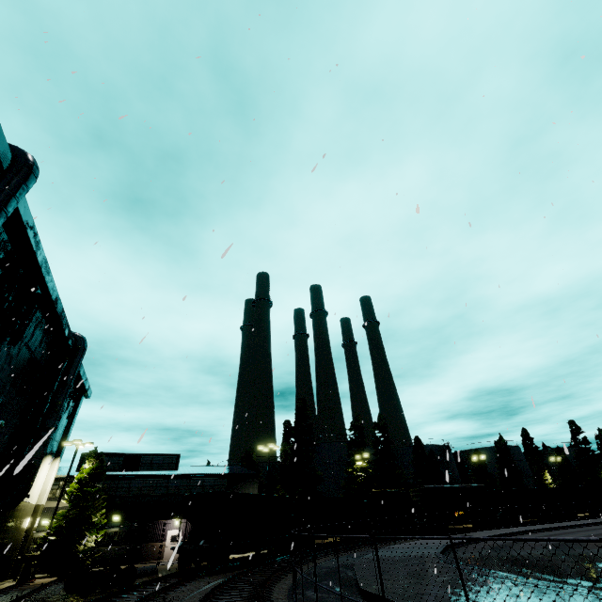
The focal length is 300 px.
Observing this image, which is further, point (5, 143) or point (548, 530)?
point (548, 530)

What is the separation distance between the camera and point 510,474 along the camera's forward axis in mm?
59875

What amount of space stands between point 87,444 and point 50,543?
760 cm

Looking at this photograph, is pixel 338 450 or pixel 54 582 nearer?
pixel 54 582

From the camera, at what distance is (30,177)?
12867 mm

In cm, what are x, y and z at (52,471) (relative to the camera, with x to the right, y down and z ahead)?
(-2354, 1616, 2848)

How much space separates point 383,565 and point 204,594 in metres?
9.87

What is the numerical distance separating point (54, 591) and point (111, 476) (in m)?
16.5

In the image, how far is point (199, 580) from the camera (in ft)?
55.1

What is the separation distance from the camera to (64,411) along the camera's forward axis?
96.9 feet

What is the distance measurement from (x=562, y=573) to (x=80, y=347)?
3323 cm

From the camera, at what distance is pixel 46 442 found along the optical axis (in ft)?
69.0

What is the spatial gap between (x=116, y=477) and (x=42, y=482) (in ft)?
22.4

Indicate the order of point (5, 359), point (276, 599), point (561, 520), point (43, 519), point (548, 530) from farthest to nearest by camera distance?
point (561, 520) > point (548, 530) > point (43, 519) > point (5, 359) > point (276, 599)

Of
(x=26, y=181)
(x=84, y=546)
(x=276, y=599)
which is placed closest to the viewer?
(x=276, y=599)

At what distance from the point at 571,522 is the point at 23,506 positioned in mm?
62337

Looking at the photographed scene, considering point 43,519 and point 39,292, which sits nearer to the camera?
point 39,292

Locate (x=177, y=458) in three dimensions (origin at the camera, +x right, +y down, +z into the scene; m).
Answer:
(-15.81, 20.14, 38.47)

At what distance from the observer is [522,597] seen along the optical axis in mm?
9250

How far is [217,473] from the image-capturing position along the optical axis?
120ft

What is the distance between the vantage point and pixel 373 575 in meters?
14.5

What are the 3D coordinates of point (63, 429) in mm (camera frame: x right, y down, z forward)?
(-23968, 12957, 30375)

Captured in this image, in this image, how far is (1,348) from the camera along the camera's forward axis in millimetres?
15945
